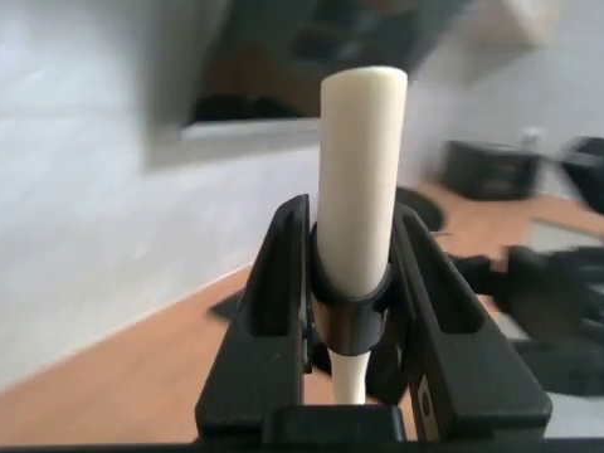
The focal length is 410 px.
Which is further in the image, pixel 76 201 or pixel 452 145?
pixel 452 145

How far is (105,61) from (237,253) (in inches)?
22.57

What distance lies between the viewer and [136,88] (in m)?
0.691

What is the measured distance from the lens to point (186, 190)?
2.854 feet

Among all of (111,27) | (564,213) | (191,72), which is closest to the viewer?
(111,27)

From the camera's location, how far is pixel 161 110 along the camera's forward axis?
744mm

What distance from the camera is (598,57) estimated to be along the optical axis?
1737 mm

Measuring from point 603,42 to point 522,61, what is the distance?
323mm

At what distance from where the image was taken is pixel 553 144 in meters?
1.901

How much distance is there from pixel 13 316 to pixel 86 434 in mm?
223

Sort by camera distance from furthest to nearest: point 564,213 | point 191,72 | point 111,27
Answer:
point 564,213 → point 191,72 → point 111,27

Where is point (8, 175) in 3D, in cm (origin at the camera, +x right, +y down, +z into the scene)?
(-39.9, -6.9, 56.2)

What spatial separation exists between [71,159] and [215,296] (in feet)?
1.420

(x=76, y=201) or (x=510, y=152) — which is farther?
(x=510, y=152)

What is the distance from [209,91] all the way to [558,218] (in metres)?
1.718

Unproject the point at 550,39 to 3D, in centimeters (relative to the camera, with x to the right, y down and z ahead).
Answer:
(114.9, -86.3, 181.8)

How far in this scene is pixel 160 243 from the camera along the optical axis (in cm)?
85.2

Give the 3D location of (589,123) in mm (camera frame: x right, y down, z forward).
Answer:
(1327, -473, 1805)

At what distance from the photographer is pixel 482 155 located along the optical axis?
1.830 meters

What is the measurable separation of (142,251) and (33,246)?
21.6 centimetres

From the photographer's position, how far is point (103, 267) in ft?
2.458

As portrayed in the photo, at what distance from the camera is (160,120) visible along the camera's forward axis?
2.452ft

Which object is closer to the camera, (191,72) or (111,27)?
(111,27)
